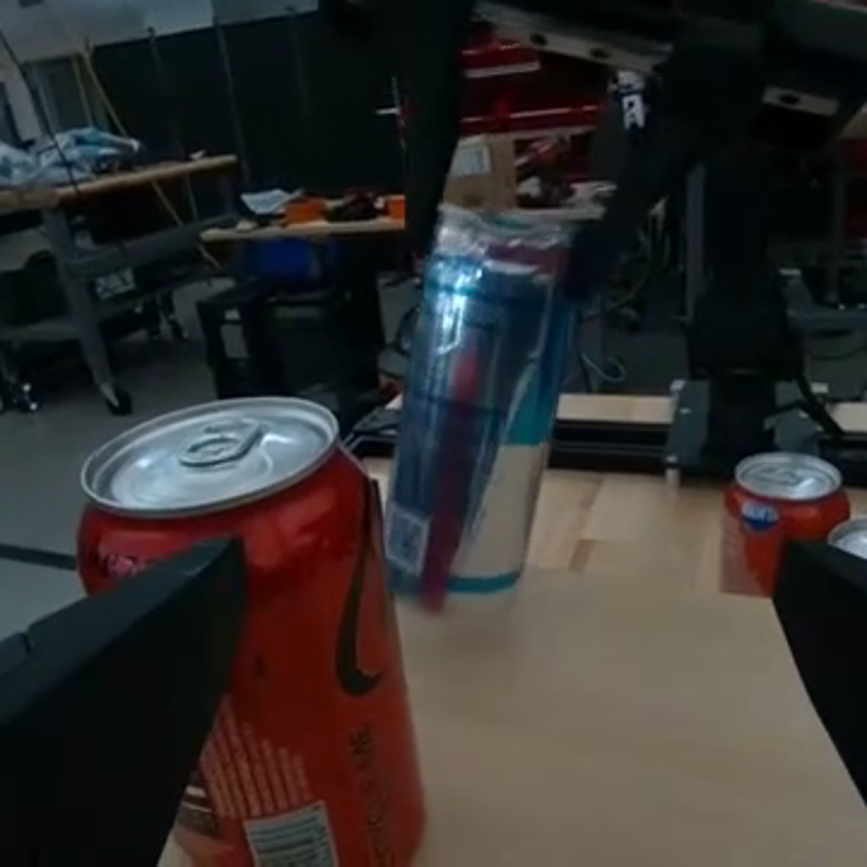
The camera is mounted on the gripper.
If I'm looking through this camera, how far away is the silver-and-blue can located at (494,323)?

approximately 23.9 cm

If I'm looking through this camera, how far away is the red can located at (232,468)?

approximately 15.9 cm

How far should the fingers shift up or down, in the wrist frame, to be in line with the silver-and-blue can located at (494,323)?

up 0.8 cm

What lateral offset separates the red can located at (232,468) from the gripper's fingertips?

left 5.4 cm

